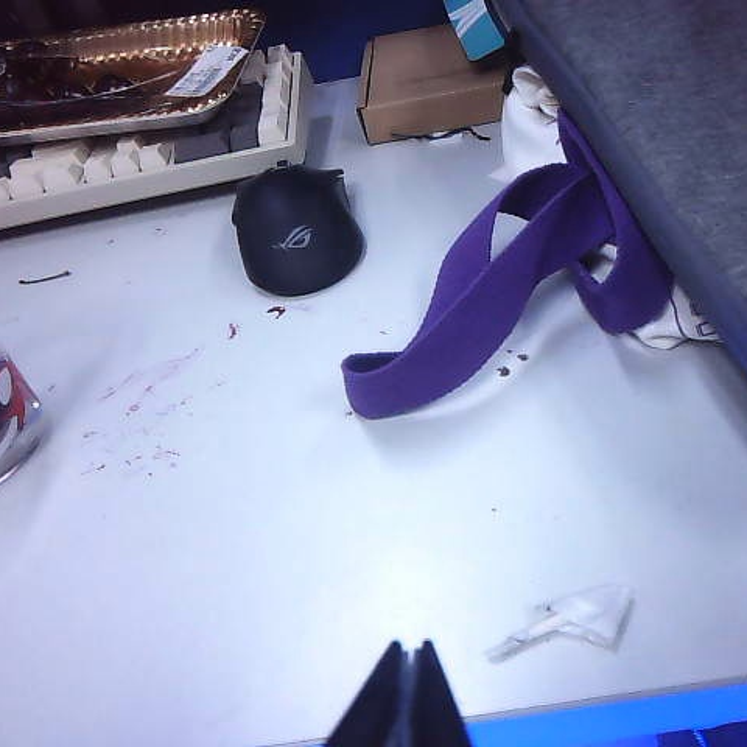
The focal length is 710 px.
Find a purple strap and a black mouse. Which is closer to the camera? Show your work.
Purple strap: at (568, 201), depth ~ 31.1 cm
Black mouse: at (296, 226), depth ~ 38.4 cm
Compare the depths: 31.1 < 38.4
Closer to the camera: purple strap
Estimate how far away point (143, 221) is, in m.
0.485
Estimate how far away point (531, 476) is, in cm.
26.3
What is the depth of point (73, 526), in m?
0.280
